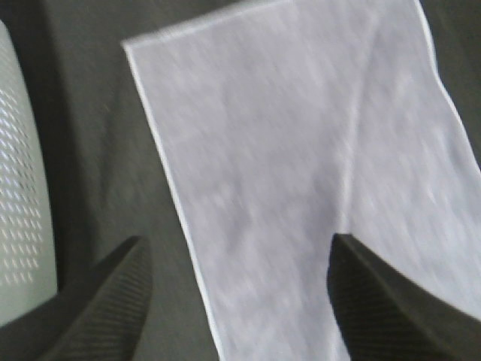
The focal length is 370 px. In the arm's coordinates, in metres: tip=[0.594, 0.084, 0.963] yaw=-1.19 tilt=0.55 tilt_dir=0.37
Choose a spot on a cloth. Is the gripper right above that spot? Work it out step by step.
Cloth: pixel (303, 128)
Where the gripper would land: (231, 244)
Gap right in the picture ~ 0.071 m
Gap up in the picture ~ 0.115 m
Picture right, in the arm's axes = (cos(yaw), sin(yaw)) = (cos(-1.19), sin(-1.19)) = (0.372, -0.928)
Picture up, in the arm's axes = (-sin(yaw), cos(yaw)) = (0.928, 0.372)
Move = gap right * picture right + gap up * picture up = 0.071 * (0.372, -0.928) + 0.115 * (0.928, 0.372) = (0.133, -0.023) m
New position = tip + move = (0.594, 0.084) + (0.133, -0.023) = (0.727, 0.061) m
Distance to move = sqrt(0.133**2 + (-0.023)**2) = 0.135 m
Lined up (within 0.02 m)? 0.135 >= 0.02, so no
